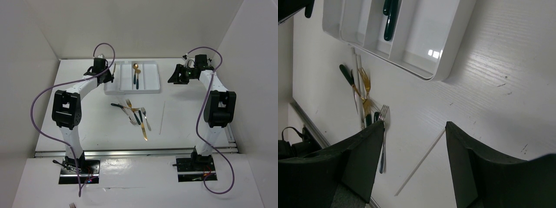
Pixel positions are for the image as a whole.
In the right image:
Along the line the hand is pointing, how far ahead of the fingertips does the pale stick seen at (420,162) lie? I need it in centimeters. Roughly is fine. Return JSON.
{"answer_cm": 4}
